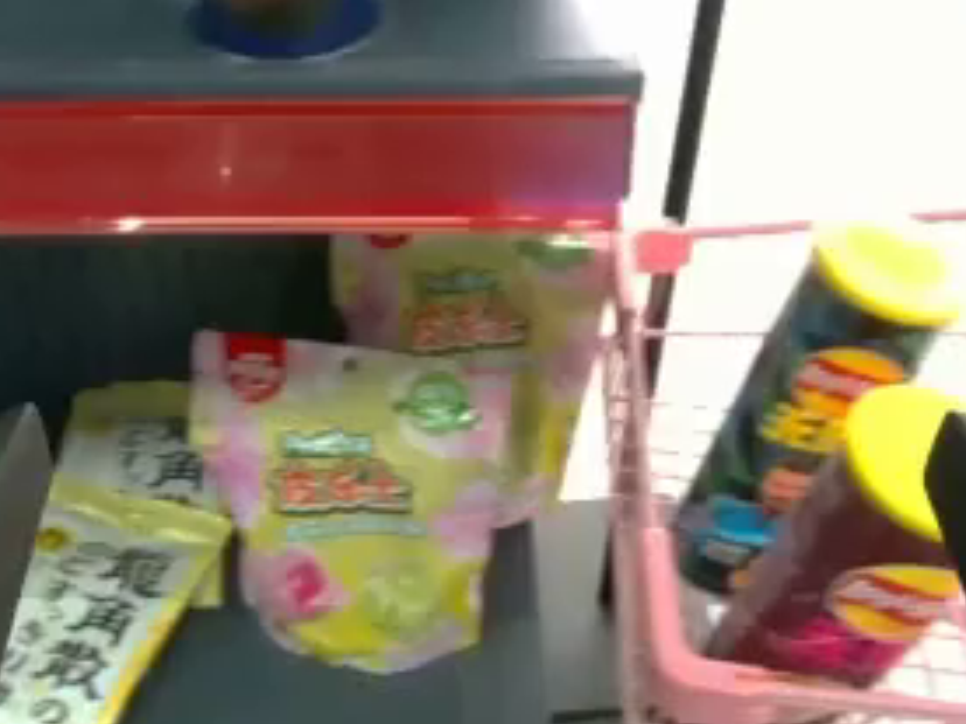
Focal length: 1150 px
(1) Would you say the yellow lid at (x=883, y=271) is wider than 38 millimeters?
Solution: yes
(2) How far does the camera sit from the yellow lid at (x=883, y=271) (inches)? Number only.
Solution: 18
